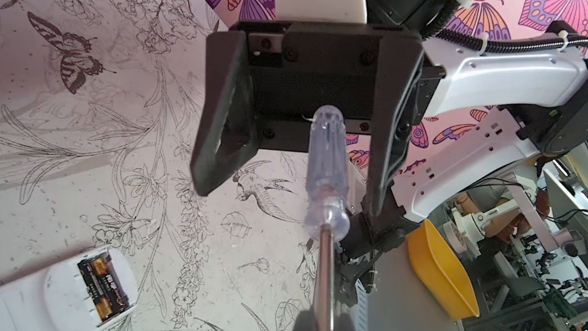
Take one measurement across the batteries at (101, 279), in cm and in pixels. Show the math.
Real span ≈ 4.7 cm
Edges: (92, 256), (117, 315)
Span in pixels = √((117 − 92)² + (315 − 256)²) = 64 px
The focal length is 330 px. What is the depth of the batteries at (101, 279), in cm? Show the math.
Distance = focal length × real span / span in pixels = 330 × 4.7 / 64 = 24.2 cm
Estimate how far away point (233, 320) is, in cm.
35.0
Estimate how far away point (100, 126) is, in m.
0.34
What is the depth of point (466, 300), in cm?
81.9
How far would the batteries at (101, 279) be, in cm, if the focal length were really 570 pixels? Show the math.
Distance = focal length × real span / span in pixels = 570 × 4.7 / 64 = 41.9 cm
